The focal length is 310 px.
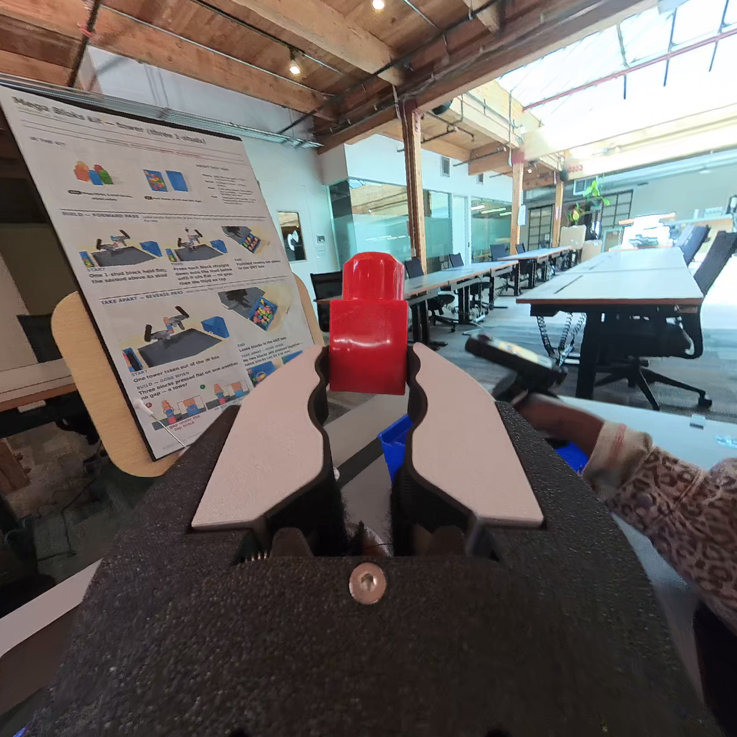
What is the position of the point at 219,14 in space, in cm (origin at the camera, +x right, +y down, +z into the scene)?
(-142.6, -339.0, 295.7)

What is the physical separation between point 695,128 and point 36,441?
905.0cm

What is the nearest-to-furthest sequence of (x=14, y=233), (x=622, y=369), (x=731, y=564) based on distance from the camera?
(x=731, y=564), (x=622, y=369), (x=14, y=233)

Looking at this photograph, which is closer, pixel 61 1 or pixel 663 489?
pixel 663 489

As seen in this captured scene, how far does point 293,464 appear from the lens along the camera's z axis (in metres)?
0.07

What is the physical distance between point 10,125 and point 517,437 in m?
0.56

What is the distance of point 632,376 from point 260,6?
4.08 meters

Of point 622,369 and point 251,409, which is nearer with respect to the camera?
point 251,409

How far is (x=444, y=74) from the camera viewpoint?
11.965 feet

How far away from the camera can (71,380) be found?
4.036 feet

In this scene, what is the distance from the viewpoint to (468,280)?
377.6cm

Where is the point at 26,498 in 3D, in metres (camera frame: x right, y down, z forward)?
(-1.962, 0.748, 1.775)

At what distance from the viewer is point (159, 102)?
360.2cm

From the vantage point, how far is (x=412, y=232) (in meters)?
4.76

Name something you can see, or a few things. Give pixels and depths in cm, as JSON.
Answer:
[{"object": "red one-stud block", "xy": [367, 335], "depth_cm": 12.3}, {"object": "instruction board", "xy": [159, 271], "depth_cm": 40.1}, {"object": "patterned sleeve", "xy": [670, 515], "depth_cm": 29.9}]

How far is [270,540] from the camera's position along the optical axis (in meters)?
0.06

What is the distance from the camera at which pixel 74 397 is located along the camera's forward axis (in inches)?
50.91

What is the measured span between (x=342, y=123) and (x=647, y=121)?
4584 millimetres
